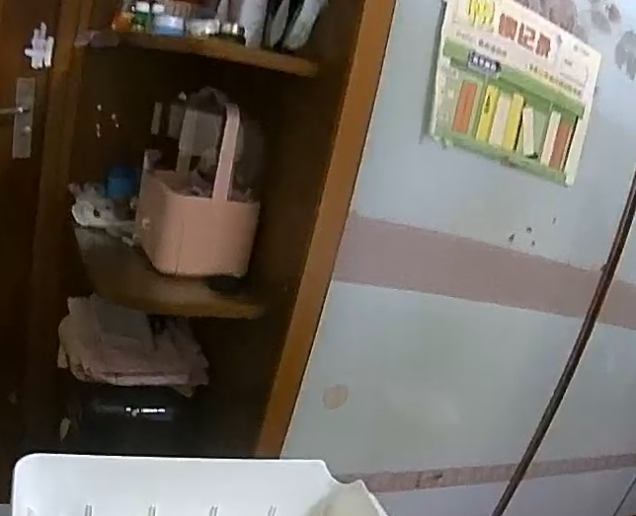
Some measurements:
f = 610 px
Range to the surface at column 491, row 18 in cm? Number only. 97.7
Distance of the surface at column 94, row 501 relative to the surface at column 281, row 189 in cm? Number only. 65.8
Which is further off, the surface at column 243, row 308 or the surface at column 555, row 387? surface at column 555, row 387
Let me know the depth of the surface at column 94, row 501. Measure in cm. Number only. 47.6
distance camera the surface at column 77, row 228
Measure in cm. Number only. 122.3
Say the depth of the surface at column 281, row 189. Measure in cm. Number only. 103.1
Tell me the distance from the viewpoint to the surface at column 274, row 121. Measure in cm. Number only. 106.2
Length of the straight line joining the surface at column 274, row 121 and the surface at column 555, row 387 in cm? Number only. 91.7
